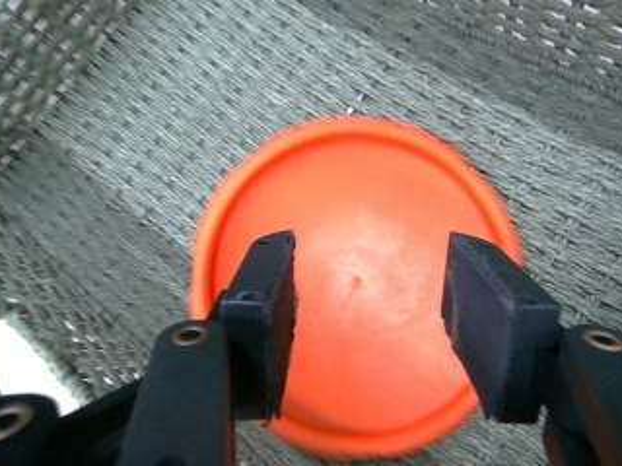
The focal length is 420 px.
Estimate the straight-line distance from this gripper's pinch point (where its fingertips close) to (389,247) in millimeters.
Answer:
96

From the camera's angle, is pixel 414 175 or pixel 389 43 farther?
pixel 389 43

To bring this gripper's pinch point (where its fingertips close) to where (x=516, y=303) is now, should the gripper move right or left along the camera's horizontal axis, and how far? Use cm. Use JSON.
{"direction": "right", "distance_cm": 2.1}

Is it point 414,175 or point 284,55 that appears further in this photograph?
point 284,55

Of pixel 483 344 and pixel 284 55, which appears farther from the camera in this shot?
pixel 284 55

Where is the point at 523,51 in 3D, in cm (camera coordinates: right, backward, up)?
(11.3, -21.8, 9.6)

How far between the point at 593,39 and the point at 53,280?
1.001 ft

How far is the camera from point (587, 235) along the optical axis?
194mm

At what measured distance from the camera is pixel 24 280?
0.23 meters

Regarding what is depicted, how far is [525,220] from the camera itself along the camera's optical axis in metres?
0.20

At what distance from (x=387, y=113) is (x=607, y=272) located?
0.14 m

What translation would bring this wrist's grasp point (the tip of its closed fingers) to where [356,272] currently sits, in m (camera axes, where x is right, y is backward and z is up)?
(0.009, -0.095, -0.013)

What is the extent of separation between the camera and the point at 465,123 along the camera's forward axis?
0.22m

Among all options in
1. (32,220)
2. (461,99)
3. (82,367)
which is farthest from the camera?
(32,220)

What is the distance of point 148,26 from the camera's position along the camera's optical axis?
29.7cm

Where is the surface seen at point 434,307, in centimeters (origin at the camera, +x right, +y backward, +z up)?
(5.8, -19.5, -3.5)

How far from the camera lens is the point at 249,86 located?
264mm

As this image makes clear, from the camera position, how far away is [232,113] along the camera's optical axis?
0.26 meters

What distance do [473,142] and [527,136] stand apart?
27 mm

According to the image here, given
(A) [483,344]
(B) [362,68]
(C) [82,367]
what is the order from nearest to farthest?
(A) [483,344] → (C) [82,367] → (B) [362,68]

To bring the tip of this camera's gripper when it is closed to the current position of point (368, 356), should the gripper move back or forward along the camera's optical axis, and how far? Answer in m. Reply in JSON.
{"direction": "forward", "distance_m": 0.085}

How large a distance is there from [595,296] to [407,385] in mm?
96

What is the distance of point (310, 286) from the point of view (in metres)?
0.21

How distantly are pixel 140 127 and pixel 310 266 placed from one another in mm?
156

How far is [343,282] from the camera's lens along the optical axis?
0.21 m

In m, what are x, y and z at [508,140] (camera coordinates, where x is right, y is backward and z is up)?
(0.102, -0.214, 0.048)

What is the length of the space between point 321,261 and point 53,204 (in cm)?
19.4
